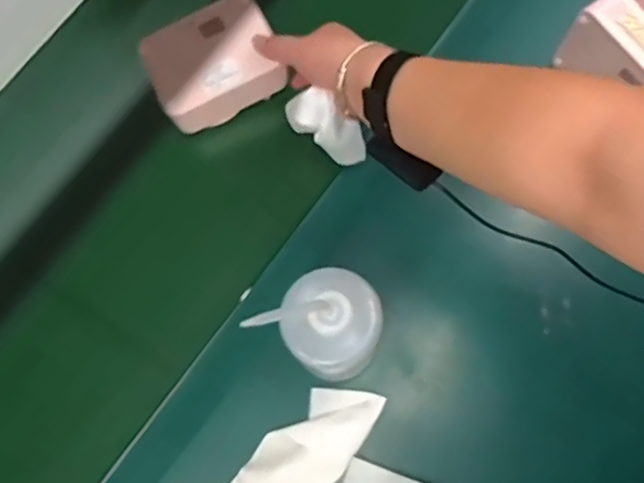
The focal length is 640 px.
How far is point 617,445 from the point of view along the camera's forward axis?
0.666 metres

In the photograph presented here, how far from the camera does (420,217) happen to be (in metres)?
0.728

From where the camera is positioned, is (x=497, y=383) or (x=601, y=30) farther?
(x=497, y=383)

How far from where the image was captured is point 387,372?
723 millimetres

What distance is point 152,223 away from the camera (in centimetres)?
73.1

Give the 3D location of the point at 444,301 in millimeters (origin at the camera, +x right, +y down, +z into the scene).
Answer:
(145, 72, 738)

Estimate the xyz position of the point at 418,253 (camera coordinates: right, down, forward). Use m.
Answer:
(0.113, 0.015, 0.737)

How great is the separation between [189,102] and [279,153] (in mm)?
120

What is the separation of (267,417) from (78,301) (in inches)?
9.35

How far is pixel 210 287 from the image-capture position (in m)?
0.732

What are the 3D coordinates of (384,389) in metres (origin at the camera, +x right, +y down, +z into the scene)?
(0.072, 0.171, 0.717)

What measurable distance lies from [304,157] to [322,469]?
1.115ft

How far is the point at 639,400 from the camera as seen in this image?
2.182 feet

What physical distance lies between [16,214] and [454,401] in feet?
1.680

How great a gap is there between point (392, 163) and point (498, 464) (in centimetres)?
37.8

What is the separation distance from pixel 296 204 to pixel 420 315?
19.4cm

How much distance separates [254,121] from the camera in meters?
0.701

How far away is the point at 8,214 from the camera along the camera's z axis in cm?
66.7

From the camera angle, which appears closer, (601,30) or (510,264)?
(601,30)

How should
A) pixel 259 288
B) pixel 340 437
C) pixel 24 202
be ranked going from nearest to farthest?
1. pixel 340 437
2. pixel 24 202
3. pixel 259 288

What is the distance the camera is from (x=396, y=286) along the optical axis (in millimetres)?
745

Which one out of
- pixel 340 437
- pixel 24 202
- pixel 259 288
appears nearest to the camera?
pixel 340 437
